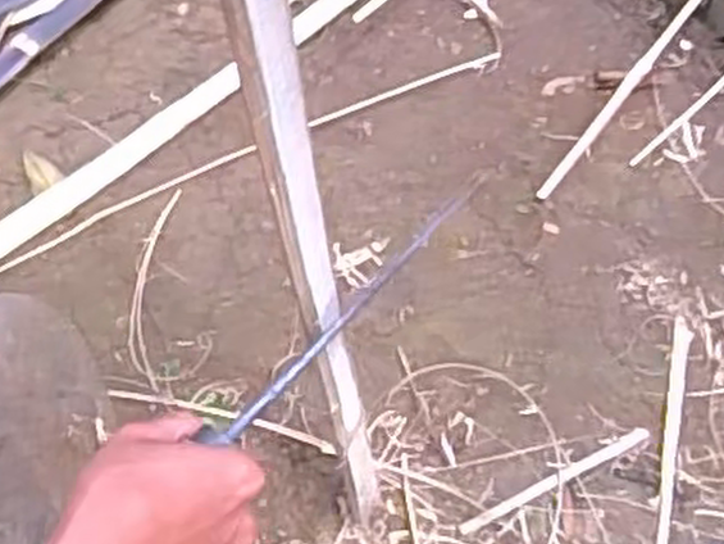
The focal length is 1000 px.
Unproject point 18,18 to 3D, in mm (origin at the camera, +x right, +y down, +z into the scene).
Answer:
(-374, -276, 1072)

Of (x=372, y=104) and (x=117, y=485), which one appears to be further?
(x=372, y=104)

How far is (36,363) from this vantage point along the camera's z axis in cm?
70.2

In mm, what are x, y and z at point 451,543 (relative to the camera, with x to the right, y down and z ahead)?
(73, 222, 819)

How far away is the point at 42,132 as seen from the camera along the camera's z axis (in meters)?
1.02

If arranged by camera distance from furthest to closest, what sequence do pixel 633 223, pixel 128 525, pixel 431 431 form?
pixel 633 223
pixel 431 431
pixel 128 525

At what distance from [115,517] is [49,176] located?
63.0cm

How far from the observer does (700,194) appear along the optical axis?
101.5 cm

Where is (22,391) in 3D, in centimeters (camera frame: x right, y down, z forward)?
(-23.1, 8.1, 67.0)

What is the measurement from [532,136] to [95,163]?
446mm

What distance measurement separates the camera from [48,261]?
3.064ft

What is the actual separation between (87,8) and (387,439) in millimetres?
592

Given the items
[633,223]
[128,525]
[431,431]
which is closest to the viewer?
[128,525]

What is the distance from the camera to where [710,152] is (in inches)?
40.90

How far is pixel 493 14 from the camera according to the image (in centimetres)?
109.7

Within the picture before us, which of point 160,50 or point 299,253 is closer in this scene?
point 299,253

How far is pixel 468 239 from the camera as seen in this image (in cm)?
97.6

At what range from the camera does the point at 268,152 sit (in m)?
0.40

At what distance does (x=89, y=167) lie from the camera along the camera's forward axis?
98.0 centimetres

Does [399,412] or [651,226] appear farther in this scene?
[651,226]

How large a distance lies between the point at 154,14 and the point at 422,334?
18.96 inches

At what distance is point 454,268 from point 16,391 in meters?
0.45

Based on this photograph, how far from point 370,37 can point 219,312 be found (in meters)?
0.36
